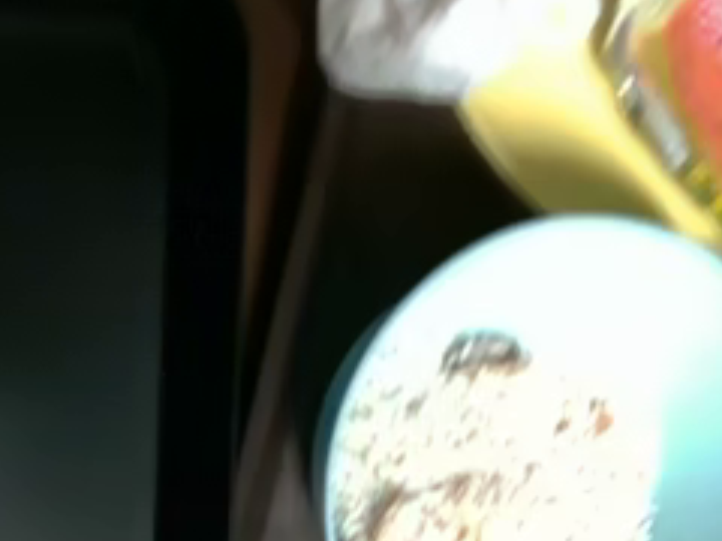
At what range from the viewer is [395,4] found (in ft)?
0.717

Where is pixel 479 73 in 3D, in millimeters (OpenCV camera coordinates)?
(24, -43, 228)

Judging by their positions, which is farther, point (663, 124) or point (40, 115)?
point (663, 124)

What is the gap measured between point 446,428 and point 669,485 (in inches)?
2.39

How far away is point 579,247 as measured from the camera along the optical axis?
24.4 centimetres

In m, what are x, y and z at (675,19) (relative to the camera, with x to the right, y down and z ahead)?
(0.081, -0.066, 0.290)

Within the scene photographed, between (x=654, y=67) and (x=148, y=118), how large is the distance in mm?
137

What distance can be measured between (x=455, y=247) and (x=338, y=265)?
3.2 cm

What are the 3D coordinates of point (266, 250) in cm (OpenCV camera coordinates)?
(-2.5, -0.5, 25.0)

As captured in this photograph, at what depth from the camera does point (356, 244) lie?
10.17 inches

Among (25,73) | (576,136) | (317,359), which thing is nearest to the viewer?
(25,73)

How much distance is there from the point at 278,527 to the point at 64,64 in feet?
0.419

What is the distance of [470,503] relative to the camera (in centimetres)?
26.1

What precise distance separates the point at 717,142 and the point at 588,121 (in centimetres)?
3.6

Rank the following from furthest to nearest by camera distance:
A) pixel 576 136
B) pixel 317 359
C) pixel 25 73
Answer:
1. pixel 576 136
2. pixel 317 359
3. pixel 25 73

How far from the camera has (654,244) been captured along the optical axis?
0.789ft

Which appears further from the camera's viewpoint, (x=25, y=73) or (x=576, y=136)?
(x=576, y=136)

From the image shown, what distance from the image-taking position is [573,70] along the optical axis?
27.9 centimetres

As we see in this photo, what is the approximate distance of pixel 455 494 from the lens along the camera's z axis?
0.854 feet

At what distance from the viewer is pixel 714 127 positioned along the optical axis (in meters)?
0.290

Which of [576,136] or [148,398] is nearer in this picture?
[148,398]

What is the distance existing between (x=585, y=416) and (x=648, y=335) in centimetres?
2.7

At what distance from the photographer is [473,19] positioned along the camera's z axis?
0.717 ft
